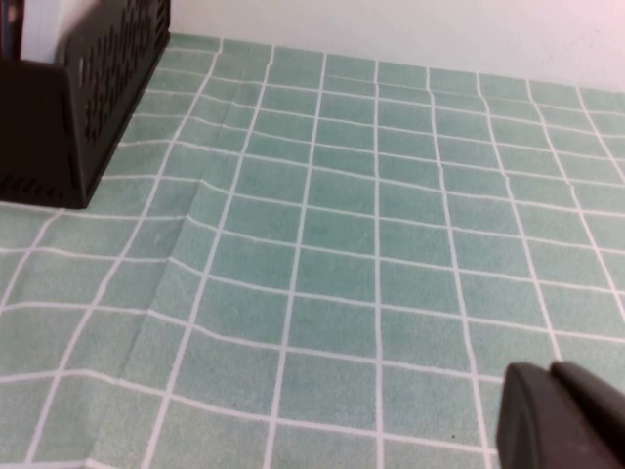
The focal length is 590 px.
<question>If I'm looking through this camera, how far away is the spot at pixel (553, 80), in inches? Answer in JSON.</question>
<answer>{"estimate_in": 21.9}</answer>
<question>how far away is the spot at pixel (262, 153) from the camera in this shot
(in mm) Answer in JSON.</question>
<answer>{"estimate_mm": 409}</answer>
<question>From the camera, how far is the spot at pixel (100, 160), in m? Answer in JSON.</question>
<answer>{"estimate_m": 0.359}</answer>
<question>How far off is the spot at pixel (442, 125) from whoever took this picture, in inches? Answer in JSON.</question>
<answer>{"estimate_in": 18.7}</answer>
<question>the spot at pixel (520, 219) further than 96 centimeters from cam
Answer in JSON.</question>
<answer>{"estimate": false}</answer>
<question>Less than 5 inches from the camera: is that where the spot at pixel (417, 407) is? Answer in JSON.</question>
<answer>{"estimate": false}</answer>
